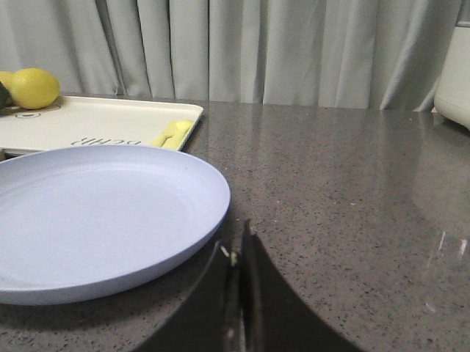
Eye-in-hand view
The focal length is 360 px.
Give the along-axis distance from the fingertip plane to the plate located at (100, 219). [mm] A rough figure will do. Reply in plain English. The plate located at (100, 219) lies ahead of the gripper tips, along the gripper axis, by 172 mm.
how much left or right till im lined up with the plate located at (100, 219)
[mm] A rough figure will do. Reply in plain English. The lateral move that lines the hand up with the plate located at (100, 219) is 116 mm to the left.
